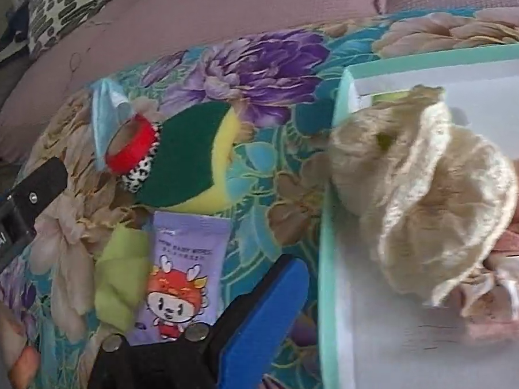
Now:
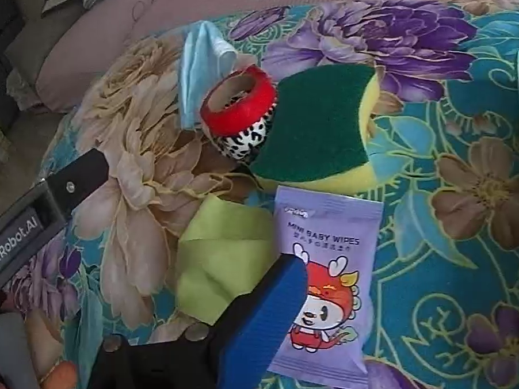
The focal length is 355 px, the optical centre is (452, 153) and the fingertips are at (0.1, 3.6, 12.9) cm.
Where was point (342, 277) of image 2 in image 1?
[195, 281]
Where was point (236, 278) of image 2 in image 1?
[131, 289]
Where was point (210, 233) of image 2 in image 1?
[116, 255]
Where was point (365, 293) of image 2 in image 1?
[213, 293]
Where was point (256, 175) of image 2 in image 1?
[145, 205]
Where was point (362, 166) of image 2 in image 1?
[210, 188]
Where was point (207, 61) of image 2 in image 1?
[108, 113]
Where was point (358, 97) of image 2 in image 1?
[214, 130]
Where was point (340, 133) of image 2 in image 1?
[198, 163]
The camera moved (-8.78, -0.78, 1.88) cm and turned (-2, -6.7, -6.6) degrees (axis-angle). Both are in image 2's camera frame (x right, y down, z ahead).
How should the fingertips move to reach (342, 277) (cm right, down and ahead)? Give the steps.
In image 1: (195, 281)
Lens distortion: too large to triangulate
Depth by eye ≈ 16.4 cm
Right of the camera ≈ -5.5 cm
Down from the camera ≈ 6.2 cm
Offset = (right, down, depth) − fingertips = (-5.5, 6.2, 16.4) − (0.1, 3.6, 12.9) = (-5.6, 2.6, 3.5) cm
Between the fingers? no
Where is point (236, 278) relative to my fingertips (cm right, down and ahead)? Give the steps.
In image 1: (131, 289)
Lens distortion: too large to triangulate
Depth by eye ≈ 15.6 cm
Right of the camera ≈ -11.6 cm
Down from the camera ≈ 6.7 cm
Offset = (right, down, depth) − fingertips = (-11.6, 6.7, 15.6) − (0.1, 3.6, 12.9) = (-11.7, 3.1, 2.7) cm
Between the fingers? no
